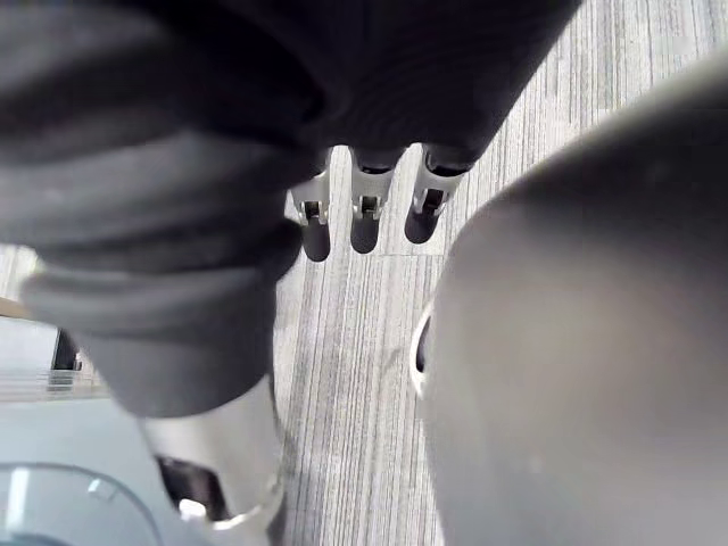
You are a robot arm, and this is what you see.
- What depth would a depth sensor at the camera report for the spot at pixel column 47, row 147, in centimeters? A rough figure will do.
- Its depth is about 4 cm.
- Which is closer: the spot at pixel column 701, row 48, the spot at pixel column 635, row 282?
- The spot at pixel column 635, row 282 is nearer the lens.
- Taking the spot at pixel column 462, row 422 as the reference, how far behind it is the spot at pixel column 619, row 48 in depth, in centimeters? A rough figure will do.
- Something like 50 cm.
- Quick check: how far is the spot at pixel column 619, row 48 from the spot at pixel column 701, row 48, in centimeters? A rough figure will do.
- Straight line: 12 cm.
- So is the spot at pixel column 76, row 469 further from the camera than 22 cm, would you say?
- yep
